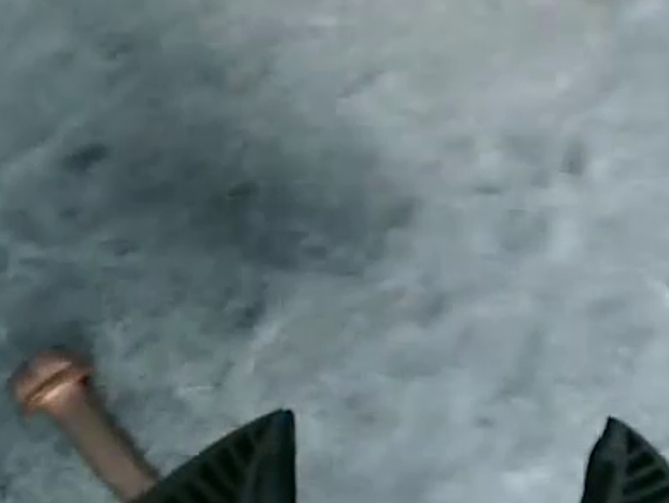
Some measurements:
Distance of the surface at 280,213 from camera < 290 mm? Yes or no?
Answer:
Yes.
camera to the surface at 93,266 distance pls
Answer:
202 mm.
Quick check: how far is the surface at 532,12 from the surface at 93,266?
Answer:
136 mm.
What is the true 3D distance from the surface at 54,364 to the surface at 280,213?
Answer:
67 mm.
